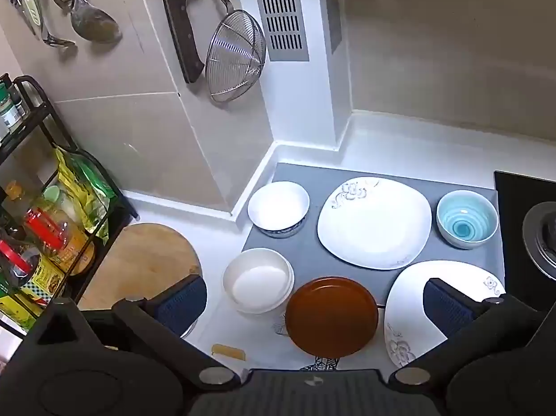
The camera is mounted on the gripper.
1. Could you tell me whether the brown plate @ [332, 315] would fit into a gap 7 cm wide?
no
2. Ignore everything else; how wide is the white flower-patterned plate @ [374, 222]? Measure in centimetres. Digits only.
20.6
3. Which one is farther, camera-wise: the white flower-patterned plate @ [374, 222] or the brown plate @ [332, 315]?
white flower-patterned plate
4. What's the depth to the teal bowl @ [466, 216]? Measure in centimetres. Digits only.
61.3
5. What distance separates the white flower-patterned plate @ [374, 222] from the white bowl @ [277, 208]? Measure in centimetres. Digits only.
18.6
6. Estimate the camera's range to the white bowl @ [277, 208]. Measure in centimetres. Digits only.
63.3
